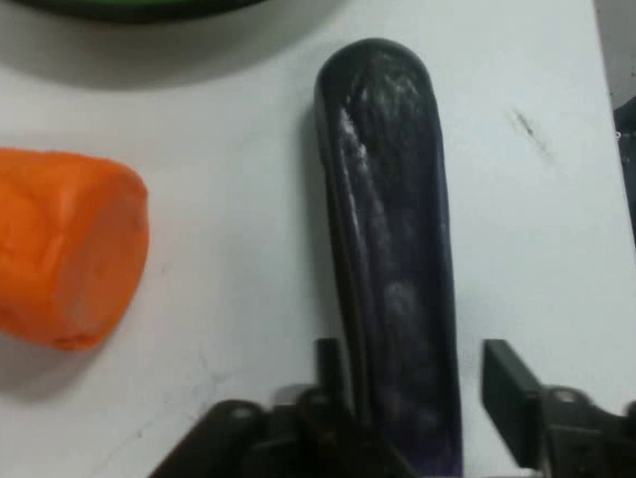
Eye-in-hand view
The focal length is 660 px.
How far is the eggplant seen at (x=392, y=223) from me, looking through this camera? 21.3 centimetres
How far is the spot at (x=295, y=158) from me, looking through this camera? 24.8 centimetres
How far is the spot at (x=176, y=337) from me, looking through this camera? 23.4 centimetres
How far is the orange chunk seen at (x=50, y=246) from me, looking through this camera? 17.8 centimetres
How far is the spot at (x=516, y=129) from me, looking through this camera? 25.2 centimetres
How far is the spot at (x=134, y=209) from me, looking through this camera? 21.4 centimetres
